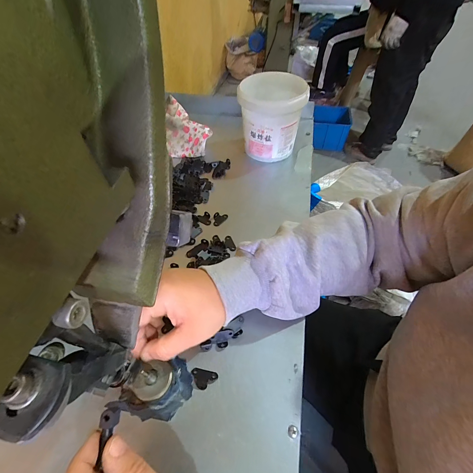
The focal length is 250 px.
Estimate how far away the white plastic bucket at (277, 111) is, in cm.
49.3
